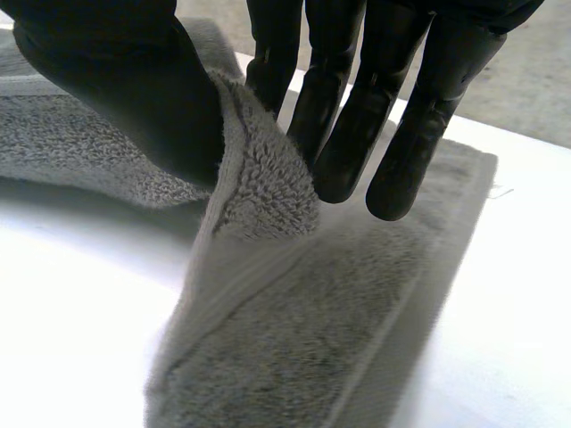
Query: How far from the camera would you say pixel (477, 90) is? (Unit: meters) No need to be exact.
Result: ~0.55m
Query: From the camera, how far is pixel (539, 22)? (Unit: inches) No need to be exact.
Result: ~19in
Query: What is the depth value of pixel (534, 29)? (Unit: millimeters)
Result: ~489mm
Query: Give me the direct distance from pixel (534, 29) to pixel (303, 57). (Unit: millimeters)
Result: ~366mm
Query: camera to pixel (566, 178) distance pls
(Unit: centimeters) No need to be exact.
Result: ~43cm
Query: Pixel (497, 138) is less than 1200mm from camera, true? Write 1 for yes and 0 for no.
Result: 1
